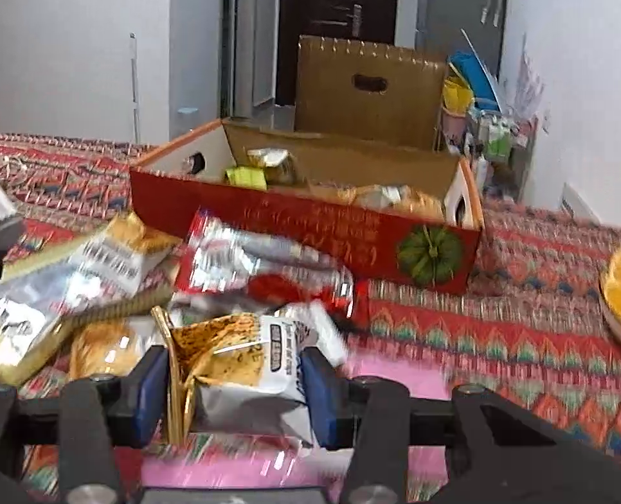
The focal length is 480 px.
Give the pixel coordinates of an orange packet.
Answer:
(240, 359)

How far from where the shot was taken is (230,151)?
2.031 feet

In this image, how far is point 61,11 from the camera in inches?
99.74

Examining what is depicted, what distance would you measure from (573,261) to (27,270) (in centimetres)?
54.6

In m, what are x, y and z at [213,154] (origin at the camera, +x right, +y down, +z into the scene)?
(-0.119, -0.122, 0.579)

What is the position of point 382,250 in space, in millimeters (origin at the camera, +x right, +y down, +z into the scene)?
(60, -1, 397)

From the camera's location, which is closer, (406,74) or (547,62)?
(406,74)

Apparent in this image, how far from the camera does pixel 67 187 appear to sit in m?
0.545

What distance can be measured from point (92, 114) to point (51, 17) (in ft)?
2.502

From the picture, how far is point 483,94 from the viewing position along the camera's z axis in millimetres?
2289

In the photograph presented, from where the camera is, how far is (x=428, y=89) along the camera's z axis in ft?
3.703

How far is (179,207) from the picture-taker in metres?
0.423

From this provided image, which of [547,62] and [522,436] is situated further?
[547,62]

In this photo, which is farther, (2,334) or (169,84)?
(169,84)

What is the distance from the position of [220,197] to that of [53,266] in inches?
6.12

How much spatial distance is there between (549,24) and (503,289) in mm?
1738

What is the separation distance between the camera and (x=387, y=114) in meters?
1.163

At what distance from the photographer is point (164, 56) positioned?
2.579m
